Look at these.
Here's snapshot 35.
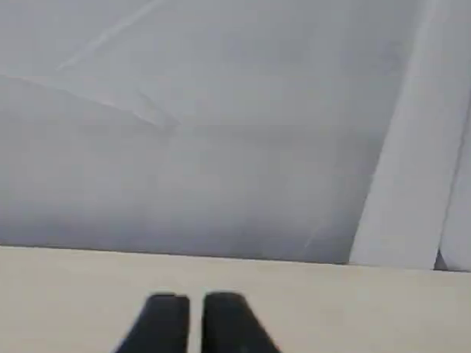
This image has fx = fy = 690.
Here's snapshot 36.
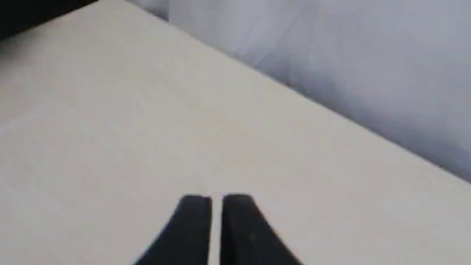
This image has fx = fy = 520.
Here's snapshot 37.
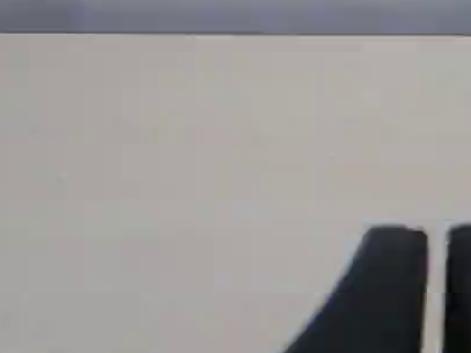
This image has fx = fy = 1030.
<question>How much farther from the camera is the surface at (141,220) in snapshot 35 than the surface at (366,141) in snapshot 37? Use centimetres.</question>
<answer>17.4 cm</answer>
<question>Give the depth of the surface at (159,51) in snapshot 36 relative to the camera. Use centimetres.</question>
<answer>84.7 cm</answer>
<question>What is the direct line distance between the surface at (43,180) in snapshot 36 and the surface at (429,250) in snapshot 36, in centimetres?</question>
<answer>44.8 cm</answer>
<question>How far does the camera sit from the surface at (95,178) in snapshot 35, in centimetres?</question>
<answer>71.7 cm</answer>
